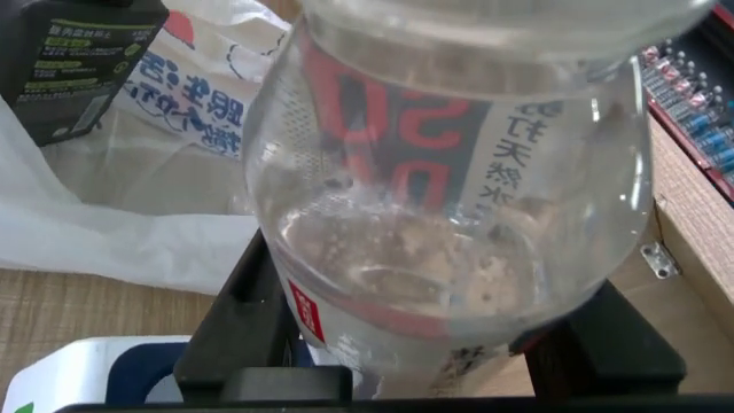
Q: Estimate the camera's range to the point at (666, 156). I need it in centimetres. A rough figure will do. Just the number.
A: 21
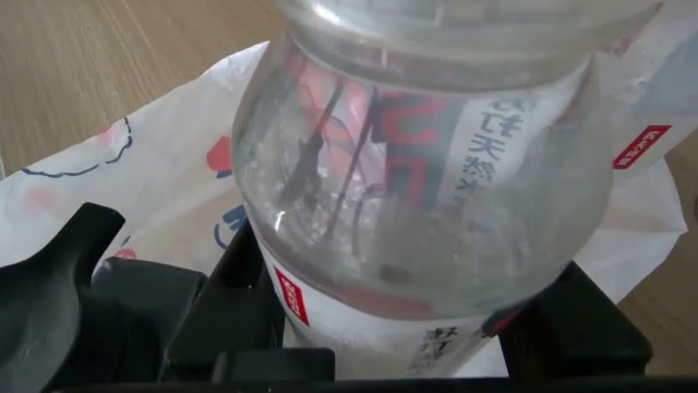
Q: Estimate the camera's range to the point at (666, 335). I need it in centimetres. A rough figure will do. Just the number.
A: 20
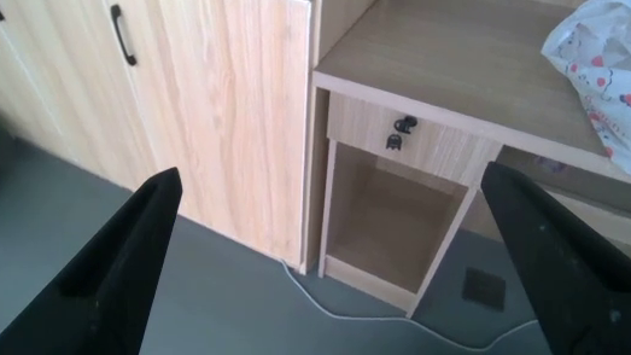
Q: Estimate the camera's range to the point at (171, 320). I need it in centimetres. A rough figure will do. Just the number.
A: 104
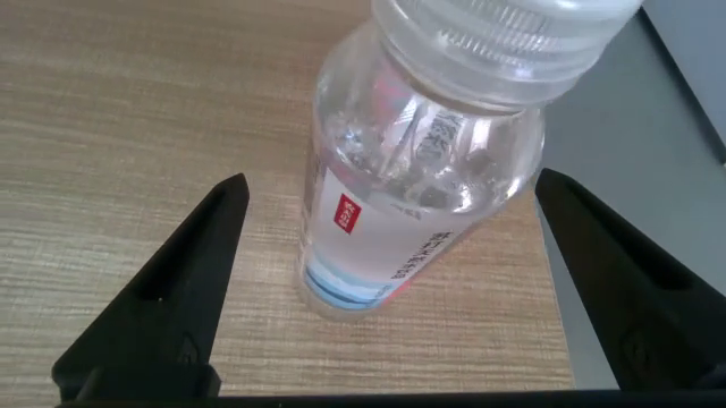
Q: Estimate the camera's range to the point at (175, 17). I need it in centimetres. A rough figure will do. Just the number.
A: 28
